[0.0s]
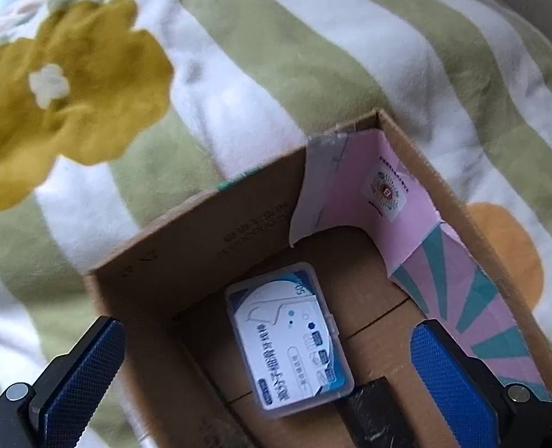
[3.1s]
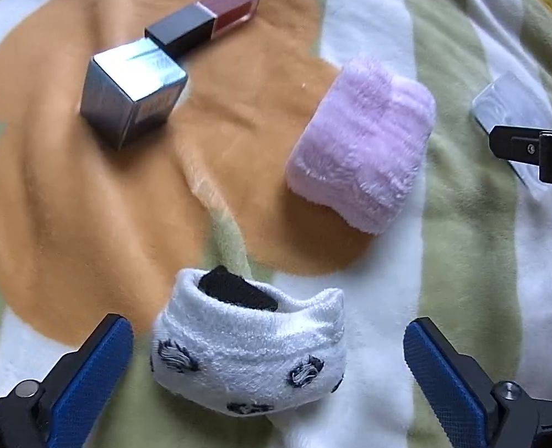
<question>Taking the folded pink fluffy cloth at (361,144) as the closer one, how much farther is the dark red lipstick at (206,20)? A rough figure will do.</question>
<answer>Roughly 4 centimeters</answer>
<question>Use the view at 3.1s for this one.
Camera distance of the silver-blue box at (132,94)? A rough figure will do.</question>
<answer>Roughly 13 centimeters</answer>
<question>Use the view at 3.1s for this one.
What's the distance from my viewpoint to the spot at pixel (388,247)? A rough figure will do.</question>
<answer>Roughly 15 centimeters</answer>
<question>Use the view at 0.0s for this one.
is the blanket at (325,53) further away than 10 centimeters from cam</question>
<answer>Yes</answer>
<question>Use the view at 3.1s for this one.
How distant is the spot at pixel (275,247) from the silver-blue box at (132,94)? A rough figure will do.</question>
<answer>Roughly 9 centimeters</answer>
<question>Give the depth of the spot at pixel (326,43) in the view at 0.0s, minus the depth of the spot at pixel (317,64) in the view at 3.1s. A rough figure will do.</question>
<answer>6 centimeters</answer>
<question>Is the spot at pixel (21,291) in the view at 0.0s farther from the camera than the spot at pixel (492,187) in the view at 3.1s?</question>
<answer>Yes</answer>
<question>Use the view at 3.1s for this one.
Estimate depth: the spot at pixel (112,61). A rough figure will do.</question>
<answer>Roughly 13 centimeters</answer>
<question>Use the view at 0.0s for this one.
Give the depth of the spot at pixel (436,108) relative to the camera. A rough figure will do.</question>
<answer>Roughly 25 centimeters</answer>
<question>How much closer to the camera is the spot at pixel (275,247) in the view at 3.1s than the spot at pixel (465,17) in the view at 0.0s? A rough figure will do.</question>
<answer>11 centimeters</answer>
